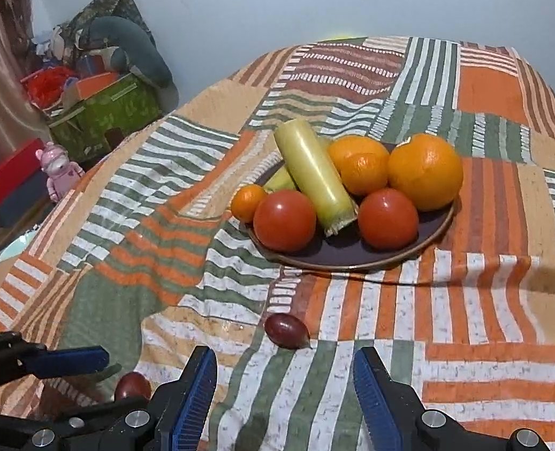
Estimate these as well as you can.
In this photo, of the small dark red fruit located at 133,385 and the dark round plate located at 432,237, the one closer to the camera is the small dark red fruit.
The small tangerine located at 248,202 appears at a camera distance of 276 millimeters.
For point 262,165 versus point 324,1, the deeper object is point 324,1.
In the comparison between point 297,376 and point 369,191, the closer to the camera is point 297,376.
The depth at point 165,232 is 340 millimeters.
The distance between the lens and point 146,120 is 1554 millimeters.
The depth of point 33,231 is 698 millimeters.
The small tangerine located at 248,202 and point 369,191 are 99 millimeters apart.
